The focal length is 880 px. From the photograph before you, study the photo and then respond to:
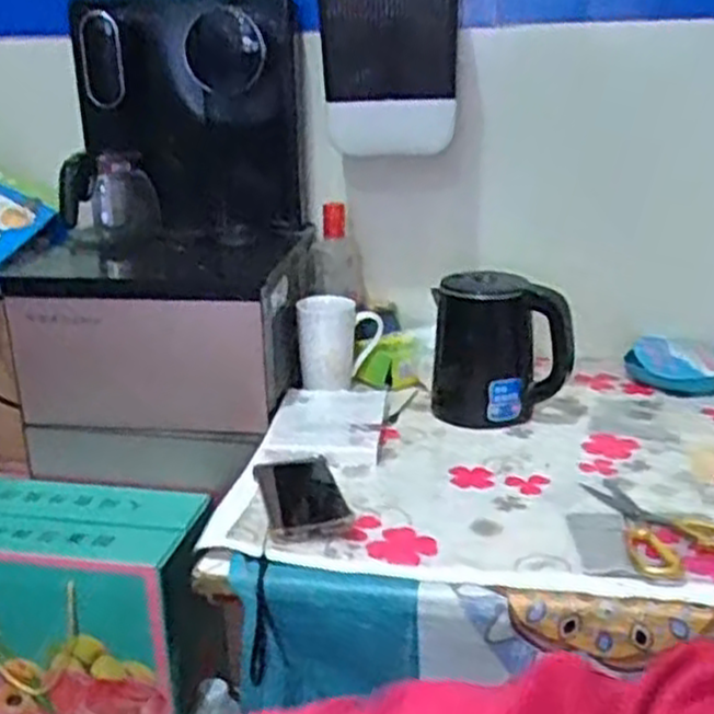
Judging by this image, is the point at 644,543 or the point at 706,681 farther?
the point at 644,543

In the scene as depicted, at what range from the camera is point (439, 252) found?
1.293 meters

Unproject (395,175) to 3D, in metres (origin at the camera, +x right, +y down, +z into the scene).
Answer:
(0.052, -0.243, 1.180)

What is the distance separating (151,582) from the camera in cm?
92.2

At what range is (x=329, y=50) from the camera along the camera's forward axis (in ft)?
3.555

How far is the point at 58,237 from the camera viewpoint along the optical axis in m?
1.242

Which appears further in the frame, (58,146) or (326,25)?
(58,146)

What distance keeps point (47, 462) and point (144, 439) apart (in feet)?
0.444

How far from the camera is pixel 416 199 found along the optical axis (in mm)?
1218

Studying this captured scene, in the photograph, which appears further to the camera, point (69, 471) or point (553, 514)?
point (69, 471)

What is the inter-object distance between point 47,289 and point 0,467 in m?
0.318

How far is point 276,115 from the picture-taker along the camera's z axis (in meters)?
1.122

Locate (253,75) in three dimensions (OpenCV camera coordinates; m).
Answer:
(-0.128, -0.348, 1.084)

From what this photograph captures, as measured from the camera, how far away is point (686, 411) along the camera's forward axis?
1092 mm

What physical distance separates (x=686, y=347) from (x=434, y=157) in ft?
1.399

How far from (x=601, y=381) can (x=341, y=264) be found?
1.296 ft

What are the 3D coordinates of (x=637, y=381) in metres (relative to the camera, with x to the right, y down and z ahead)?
(0.374, 0.033, 1.171)

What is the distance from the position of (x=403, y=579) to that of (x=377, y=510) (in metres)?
0.115

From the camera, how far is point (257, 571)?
2.556 ft

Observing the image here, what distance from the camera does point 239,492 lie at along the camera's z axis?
959 mm

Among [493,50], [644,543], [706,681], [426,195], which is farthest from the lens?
[426,195]

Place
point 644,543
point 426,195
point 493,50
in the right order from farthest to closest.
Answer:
point 426,195 → point 493,50 → point 644,543

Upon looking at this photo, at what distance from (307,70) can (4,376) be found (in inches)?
21.44
